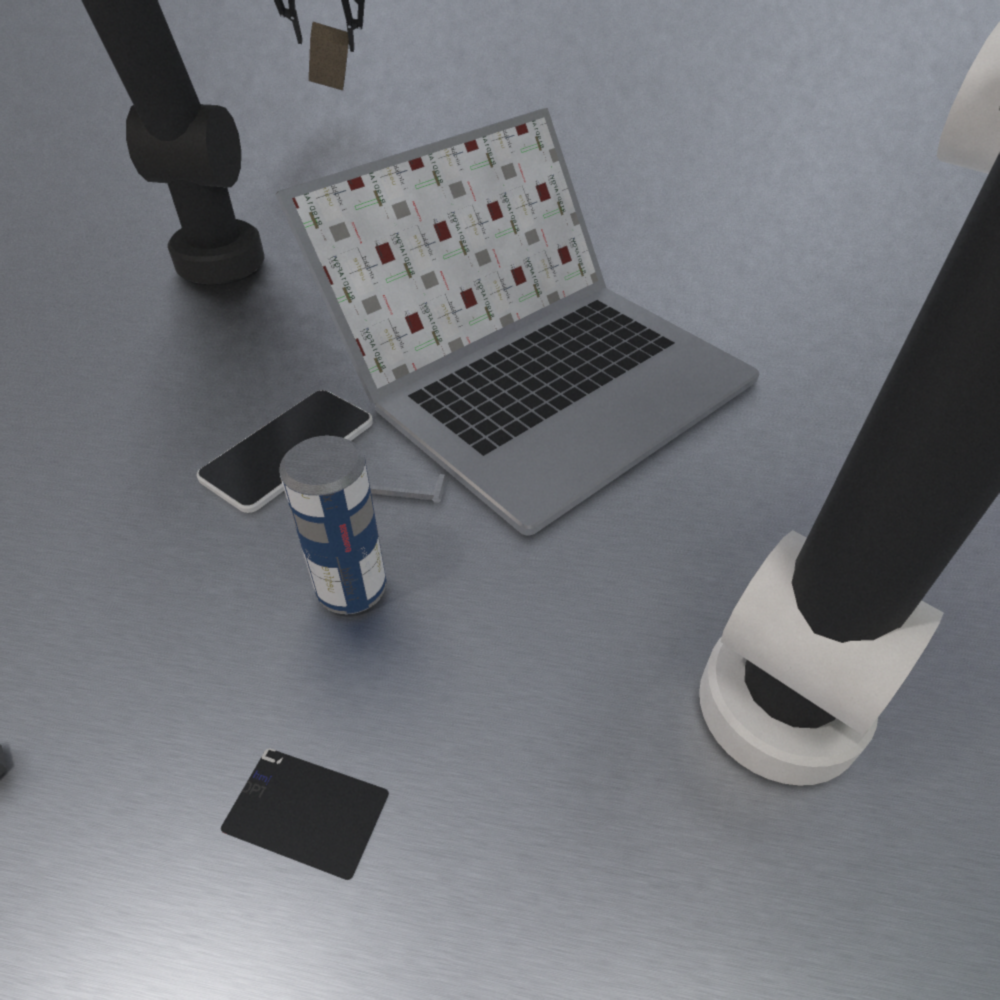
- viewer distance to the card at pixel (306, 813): 0.431 m
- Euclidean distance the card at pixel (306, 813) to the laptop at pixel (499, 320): 0.507 m
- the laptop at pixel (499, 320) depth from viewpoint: 0.752 m
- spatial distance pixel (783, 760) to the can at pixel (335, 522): 0.306 m
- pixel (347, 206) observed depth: 0.654 m
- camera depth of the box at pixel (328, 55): 1.142 m
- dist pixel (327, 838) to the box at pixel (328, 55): 1.168 m
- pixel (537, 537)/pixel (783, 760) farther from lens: pixel (537, 537)
